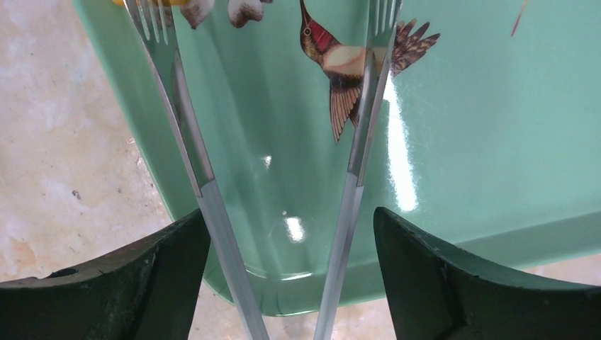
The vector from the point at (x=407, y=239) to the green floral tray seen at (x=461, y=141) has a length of seven centimetres.
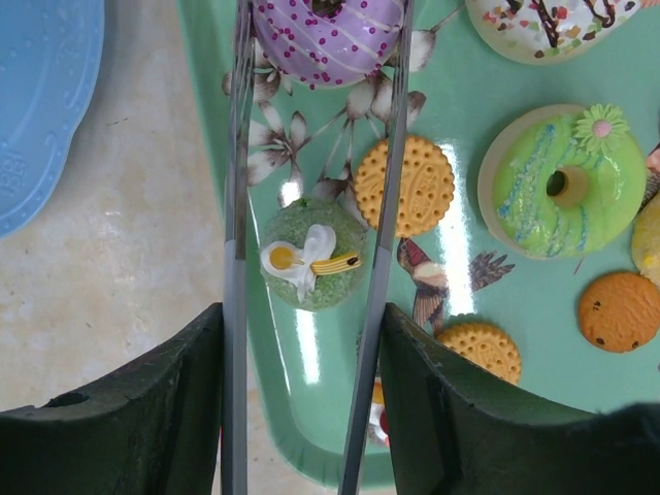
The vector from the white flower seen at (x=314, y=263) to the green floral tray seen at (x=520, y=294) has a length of eleven centimetres.
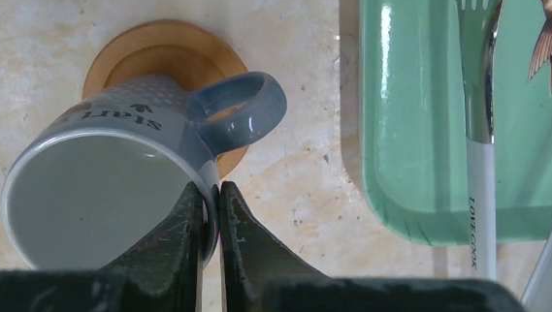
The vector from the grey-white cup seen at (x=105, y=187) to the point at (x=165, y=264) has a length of nine centimetres.
